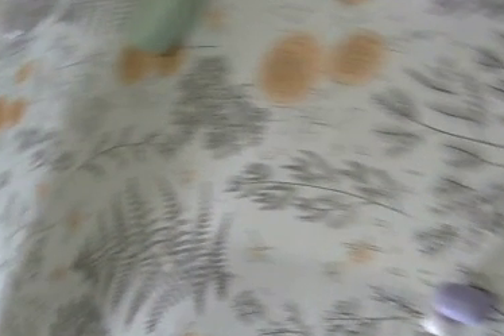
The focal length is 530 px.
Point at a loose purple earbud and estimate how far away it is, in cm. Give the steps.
Pixel: (464, 302)
Edges: (434, 304), (497, 304)
Size in pixels = 497 − 434 = 63 px
True size ≈ 2.3 cm
Depth = focal length × true size ÷ size in pixels = 530 × 2.3 ÷ 63 = 19.3 cm
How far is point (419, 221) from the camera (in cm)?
23.1
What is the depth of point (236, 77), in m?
0.320
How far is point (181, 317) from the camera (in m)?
0.313
